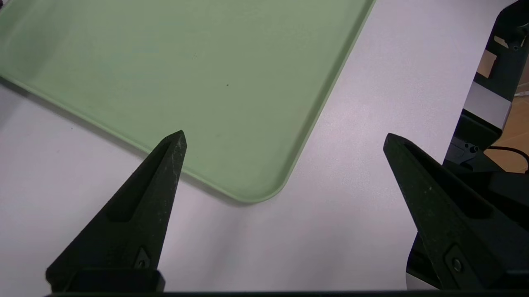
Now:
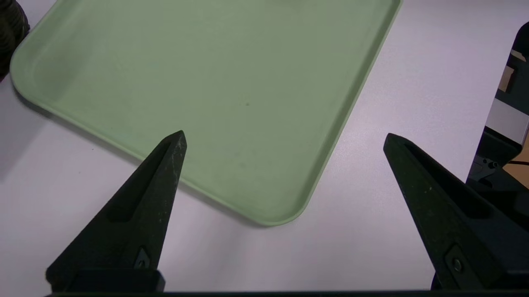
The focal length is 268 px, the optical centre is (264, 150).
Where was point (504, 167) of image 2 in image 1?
[485, 152]
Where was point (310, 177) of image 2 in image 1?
[290, 157]
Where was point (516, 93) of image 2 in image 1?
[497, 79]
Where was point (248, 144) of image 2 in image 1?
[229, 123]
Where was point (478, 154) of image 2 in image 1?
[457, 136]
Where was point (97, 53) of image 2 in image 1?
[74, 31]
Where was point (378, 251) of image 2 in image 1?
[356, 229]
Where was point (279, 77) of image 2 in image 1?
[260, 57]
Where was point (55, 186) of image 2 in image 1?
[33, 164]
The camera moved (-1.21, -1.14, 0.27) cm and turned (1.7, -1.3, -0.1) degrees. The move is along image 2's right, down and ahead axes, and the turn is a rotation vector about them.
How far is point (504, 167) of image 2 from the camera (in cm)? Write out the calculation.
Match in image 1: (485, 152)
Lens distortion: small
With the camera's turn undone = (485, 152) rotated by (-1.7, 1.3, 0.1) degrees = (496, 160)
Shift in x = 496 - 504 = -8 px, too small to triangulate
Depth ~ 41.5 cm
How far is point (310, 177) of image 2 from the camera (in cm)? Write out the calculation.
Match in image 1: (290, 157)
Lens distortion: small
With the camera's turn undone = (290, 157) rotated by (-1.7, 1.3, 0.1) degrees = (296, 165)
Shift in x = 296 - 310 = -14 px
Pixels from centre = 296 - 264 = 32 px
Depth = (focal length * move right - pixels from centre * move ahead) / shift = (268 * (-1.21) - 32 * 0.27) / (-14) = (-324.28 - 8.64) / (-14) = -332.92 / (-14) = 23.8 cm
